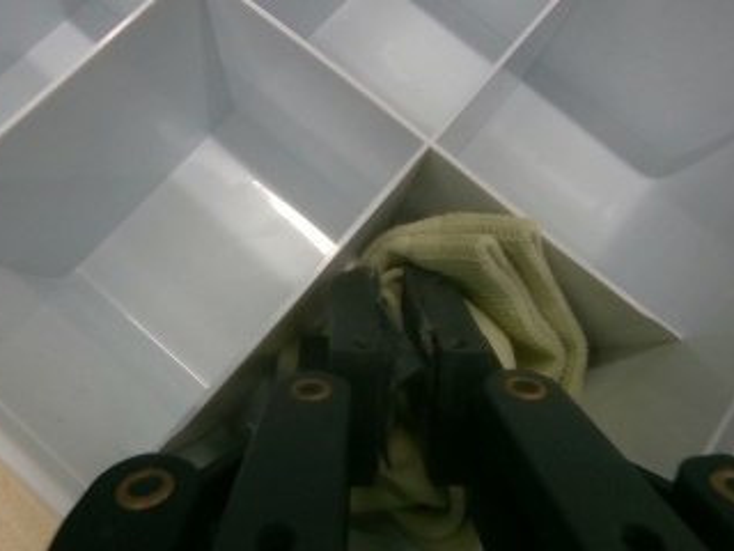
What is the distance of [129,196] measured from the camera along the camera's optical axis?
0.14 metres

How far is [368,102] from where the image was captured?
10.0cm

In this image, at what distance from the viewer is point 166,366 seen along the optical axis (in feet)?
0.44

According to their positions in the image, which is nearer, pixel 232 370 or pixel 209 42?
pixel 232 370

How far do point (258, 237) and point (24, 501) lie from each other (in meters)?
0.09

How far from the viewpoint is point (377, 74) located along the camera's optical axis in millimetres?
161

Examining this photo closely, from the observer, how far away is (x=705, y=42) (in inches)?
5.14

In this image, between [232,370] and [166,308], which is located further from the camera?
[166,308]

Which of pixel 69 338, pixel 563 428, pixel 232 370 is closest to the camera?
pixel 563 428

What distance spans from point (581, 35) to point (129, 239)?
0.14m

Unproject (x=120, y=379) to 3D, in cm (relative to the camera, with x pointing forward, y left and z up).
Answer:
(13.3, 6.8, -2.9)

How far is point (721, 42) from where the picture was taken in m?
0.13

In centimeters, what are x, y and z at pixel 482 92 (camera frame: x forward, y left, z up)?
(10.9, -2.5, 3.9)

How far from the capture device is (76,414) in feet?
0.42

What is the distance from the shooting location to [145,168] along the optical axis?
0.441 feet

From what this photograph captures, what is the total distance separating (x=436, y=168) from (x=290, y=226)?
5.9cm
